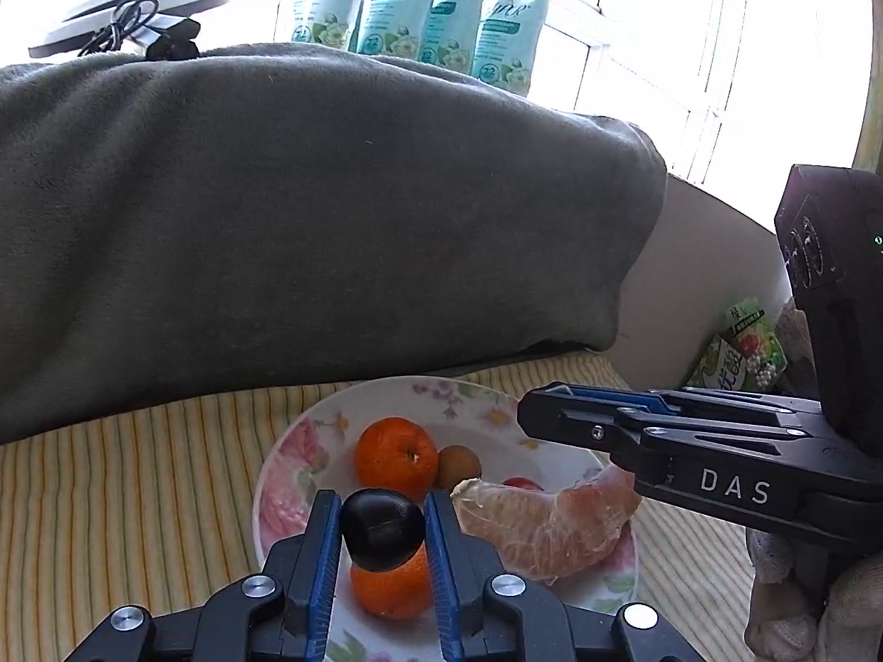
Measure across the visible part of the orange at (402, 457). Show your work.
Actual size ~ 3.9 cm
Edge pixels: (357, 445), (438, 467)
Size in pixels = sqrt((438 - 357)**2 + (467 - 445)**2) = 84 px
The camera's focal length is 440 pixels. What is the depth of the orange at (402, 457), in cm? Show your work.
Depth = focal length * actual size / size in pixels = 440 * 3.9 / 84 = 20.4 cm
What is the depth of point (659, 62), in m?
0.937
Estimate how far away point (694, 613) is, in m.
0.173
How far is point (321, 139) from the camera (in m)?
0.174
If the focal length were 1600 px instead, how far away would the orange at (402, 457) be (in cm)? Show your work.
Depth = focal length * actual size / size in pixels = 1600 * 3.9 / 84 = 74.3 cm
